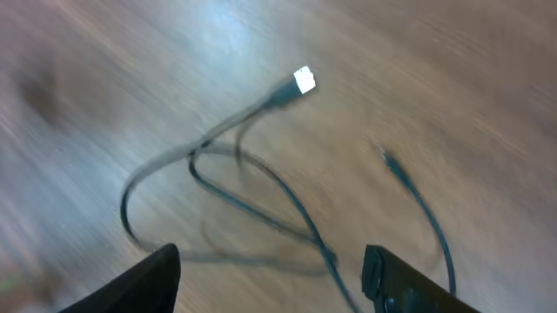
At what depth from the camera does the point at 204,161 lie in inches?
10.21

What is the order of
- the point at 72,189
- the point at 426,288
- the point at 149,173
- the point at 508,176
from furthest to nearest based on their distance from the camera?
the point at 72,189 → the point at 149,173 → the point at 508,176 → the point at 426,288

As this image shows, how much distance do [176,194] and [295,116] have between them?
0.437 feet

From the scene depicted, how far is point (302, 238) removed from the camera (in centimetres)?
23.9

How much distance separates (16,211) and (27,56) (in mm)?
173

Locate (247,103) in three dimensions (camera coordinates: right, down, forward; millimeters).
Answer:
(-25, -46, 250)

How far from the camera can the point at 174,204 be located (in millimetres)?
267

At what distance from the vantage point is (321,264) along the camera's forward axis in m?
0.235

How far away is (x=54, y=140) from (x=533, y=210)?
437 millimetres

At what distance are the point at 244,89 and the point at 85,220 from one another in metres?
0.216

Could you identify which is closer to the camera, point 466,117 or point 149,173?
point 466,117

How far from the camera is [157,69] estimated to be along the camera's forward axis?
0.271m

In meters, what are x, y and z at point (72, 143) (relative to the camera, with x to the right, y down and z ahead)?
(-0.213, -0.012, 0.294)

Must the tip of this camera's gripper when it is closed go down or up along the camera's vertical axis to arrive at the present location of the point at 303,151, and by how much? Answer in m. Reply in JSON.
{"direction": "up", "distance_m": 0.038}

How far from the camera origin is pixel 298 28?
240 mm

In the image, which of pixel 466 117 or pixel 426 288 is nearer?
pixel 426 288

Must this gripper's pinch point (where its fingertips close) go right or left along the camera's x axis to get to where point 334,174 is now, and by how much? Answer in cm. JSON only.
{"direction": "right", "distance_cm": 4.9}

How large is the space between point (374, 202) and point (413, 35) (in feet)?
0.443

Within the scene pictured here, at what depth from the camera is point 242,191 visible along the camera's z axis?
0.251 m

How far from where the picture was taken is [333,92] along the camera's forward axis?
0.765ft

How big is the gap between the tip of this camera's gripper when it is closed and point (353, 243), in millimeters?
153

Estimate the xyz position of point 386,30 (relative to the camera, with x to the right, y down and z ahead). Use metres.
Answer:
(0.089, -0.100, 0.224)

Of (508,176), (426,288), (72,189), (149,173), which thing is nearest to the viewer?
(426,288)

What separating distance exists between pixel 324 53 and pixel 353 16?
0.124 feet

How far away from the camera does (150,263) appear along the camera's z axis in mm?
76

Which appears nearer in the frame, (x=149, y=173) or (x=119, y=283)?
(x=119, y=283)

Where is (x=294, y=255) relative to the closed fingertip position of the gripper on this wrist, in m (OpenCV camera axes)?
(0.016, 0.050, 0.146)
